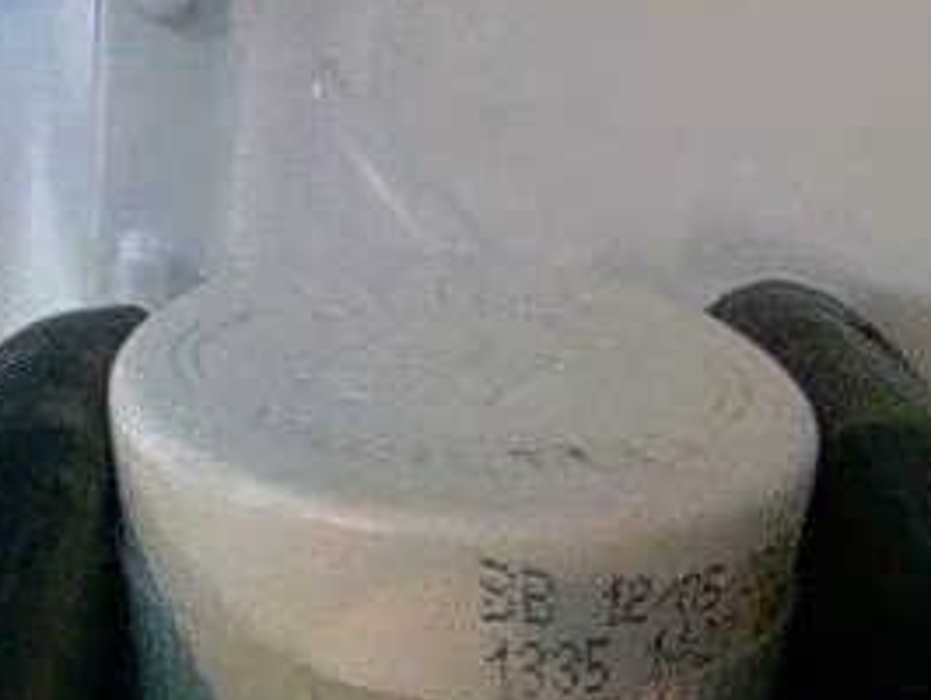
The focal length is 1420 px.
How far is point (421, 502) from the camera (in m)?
0.06
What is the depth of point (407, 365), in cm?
7.6
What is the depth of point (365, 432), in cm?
6.8
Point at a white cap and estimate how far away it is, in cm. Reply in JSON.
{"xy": [463, 519], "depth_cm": 6.0}
